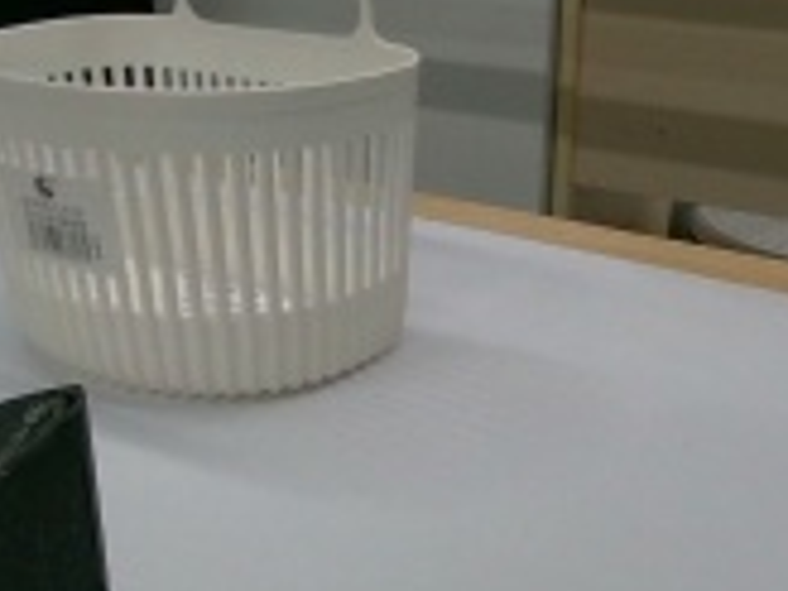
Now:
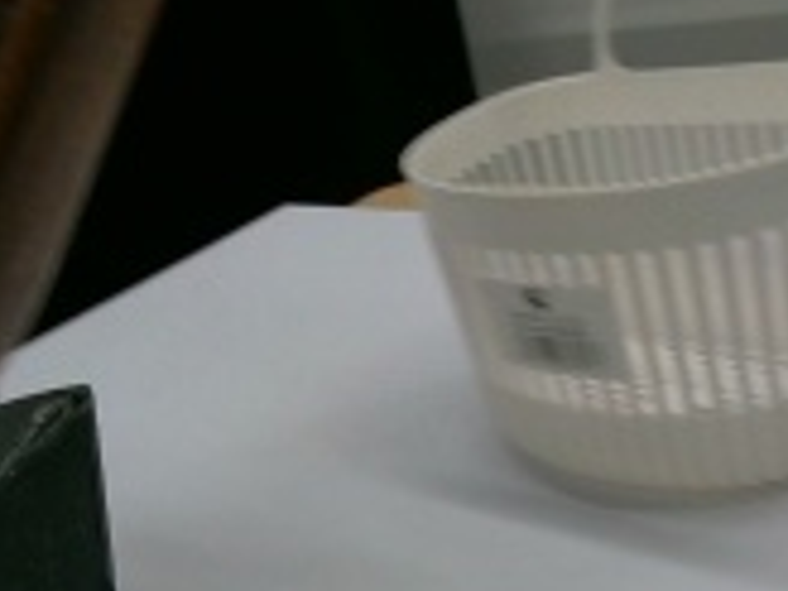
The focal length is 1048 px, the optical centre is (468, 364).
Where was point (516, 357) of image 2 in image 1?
[27, 246]
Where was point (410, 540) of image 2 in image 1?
out of view
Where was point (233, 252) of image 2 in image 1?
out of view
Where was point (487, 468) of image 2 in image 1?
out of view
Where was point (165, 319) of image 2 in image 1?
out of view
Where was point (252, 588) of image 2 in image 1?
out of view
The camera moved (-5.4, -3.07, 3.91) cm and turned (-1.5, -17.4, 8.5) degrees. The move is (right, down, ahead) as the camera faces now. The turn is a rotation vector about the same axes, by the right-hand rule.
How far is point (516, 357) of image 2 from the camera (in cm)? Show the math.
Same point in image 1: (27, 246)
Lens distortion: small
With the camera's turn undone = (27, 246) rotated by (1.5, 17.4, -8.5) degrees = (354, 267)
Parallax in x = 354 − 516 = -162 px
Pixels from centre = 354 − 468 = -114 px
Depth = (focal length × move right − pixels from centre × move ahead) ÷ parallax = (1048 × (-5.4) − (-114) × 3.91) ÷ (-162) = (-5659.2 − (-445.74)) ÷ (-162) = -5213.46 ÷ (-162) = 32.2 cm
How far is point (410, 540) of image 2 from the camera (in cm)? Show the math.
Same point in image 1: out of view, so can't triangulate
Depth ≈ 32.8 cm
